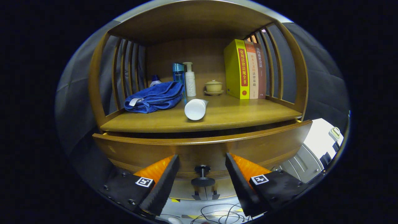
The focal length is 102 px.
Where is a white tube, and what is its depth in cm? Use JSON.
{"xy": [195, 109], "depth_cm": 18.6}
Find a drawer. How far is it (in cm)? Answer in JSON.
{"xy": [155, 149], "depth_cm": 13.6}
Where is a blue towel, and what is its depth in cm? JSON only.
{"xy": [155, 96], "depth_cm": 27.7}
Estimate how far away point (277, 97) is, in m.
0.294
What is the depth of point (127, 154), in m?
0.141
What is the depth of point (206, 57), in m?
0.456
